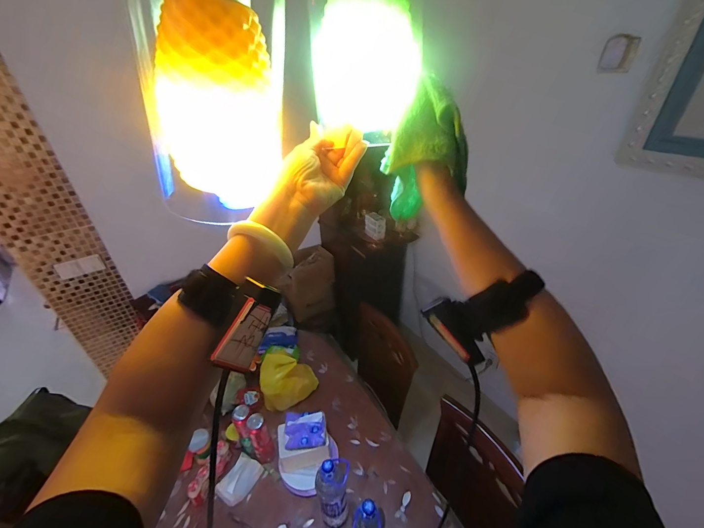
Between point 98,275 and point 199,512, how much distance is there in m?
1.13

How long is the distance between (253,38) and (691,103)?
1164 millimetres

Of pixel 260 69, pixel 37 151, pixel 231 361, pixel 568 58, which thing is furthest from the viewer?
pixel 37 151

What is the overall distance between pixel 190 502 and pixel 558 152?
5.608ft

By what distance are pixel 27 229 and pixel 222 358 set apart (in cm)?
160.2

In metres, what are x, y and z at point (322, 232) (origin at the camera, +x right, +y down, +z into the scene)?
(-0.194, -0.210, 2.007)

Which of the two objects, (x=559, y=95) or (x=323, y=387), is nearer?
(x=559, y=95)

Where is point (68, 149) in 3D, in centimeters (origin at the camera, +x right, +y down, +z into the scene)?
(-112.7, -45.6, 120.7)

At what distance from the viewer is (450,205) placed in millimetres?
294

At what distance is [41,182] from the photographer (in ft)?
3.93

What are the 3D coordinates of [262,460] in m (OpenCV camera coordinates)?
(-0.308, 0.675, 1.044)

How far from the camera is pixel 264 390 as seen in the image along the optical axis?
1150 mm

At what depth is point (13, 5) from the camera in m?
0.96

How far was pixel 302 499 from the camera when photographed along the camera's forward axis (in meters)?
1.00

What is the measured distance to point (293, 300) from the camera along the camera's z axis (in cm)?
190.7

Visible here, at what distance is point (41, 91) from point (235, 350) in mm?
1498

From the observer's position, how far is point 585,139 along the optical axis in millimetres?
1026

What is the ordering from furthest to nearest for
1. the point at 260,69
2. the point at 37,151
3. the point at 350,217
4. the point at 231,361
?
the point at 350,217, the point at 37,151, the point at 260,69, the point at 231,361

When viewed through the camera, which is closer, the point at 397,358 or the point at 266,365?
the point at 266,365

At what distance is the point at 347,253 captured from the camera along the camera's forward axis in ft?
6.30

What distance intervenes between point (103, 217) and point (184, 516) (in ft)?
4.05

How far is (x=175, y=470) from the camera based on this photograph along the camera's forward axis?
232 mm

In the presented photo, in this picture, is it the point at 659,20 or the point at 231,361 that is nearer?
the point at 231,361
